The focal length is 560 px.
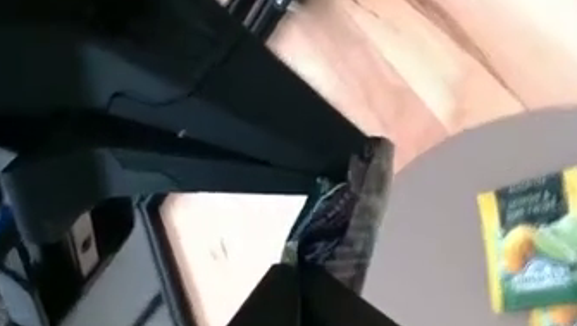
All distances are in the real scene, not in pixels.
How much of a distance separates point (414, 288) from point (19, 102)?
0.336 meters

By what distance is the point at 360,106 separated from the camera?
0.470 metres

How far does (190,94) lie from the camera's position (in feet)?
0.355

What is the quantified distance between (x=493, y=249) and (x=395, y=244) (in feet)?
0.262

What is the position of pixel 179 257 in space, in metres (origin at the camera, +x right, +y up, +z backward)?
(-0.128, -0.111, -0.641)

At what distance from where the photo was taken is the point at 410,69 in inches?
17.25

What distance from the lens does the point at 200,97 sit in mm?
108

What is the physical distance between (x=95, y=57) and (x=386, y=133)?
1.164ft

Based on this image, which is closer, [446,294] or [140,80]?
[140,80]

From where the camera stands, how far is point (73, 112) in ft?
0.394

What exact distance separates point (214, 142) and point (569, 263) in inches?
10.68

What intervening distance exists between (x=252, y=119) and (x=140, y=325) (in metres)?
2.444

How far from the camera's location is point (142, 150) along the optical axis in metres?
0.121

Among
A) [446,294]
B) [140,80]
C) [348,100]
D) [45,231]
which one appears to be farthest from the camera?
[348,100]

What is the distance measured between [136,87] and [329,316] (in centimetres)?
5.9

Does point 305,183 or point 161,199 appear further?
point 161,199

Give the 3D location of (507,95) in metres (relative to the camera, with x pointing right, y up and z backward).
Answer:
(0.140, 0.043, -0.374)

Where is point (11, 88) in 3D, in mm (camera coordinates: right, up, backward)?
(-55, 15, -108)

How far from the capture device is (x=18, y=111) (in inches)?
4.43

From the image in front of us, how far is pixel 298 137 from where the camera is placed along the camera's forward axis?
0.363 feet

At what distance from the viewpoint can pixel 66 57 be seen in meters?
0.107

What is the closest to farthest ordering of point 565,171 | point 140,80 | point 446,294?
point 140,80 < point 565,171 < point 446,294
